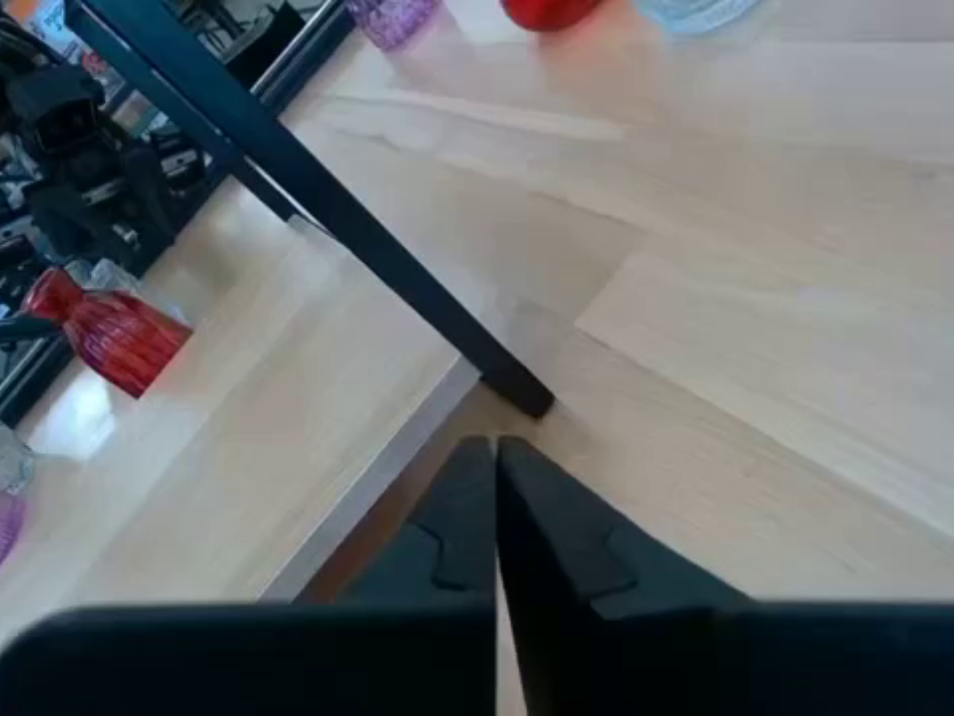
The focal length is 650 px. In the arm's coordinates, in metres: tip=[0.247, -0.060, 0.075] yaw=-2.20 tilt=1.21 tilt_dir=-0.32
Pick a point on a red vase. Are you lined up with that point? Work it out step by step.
Red vase: at (124, 337)
Where the gripper would land if it went straight down: (697, 620)
Error right in the picture: about -0.277 m
Error up in the picture: about 0.216 m
Picture right, in the arm's axes = (cos(yaw), sin(yaw)) = (cos(-2.20), sin(-2.20)) = (-0.589, -0.808)
Picture up, in the arm's axes = (-sin(yaw), cos(yaw)) = (0.808, -0.589)
Move = error right * picture right + error up * picture up = -0.277 * (-0.589, -0.808) + 0.216 * (0.808, -0.589) = (0.338, 0.097) m
Goal = tip + move = (0.247, -0.060) + (0.338, 0.097) = (0.585, 0.037) m
Length of the move = sqrt(0.338^2 + 0.097^2) = 0.352 m
Lined up (within 0.02 m)? 0.352 >= 0.02, so no
